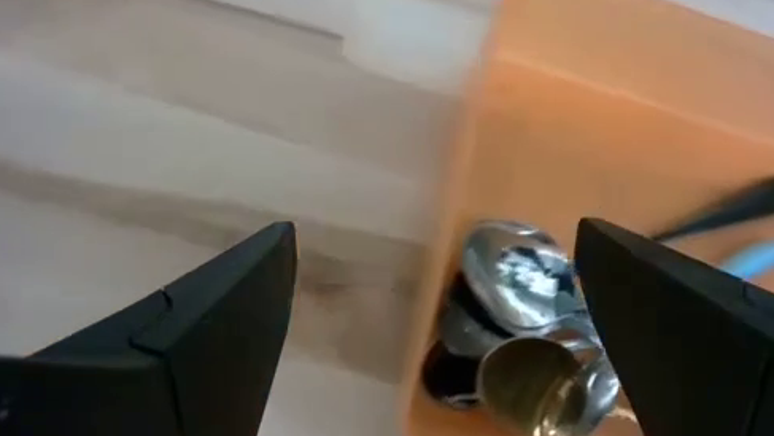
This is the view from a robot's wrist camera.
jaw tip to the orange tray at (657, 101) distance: 21 cm
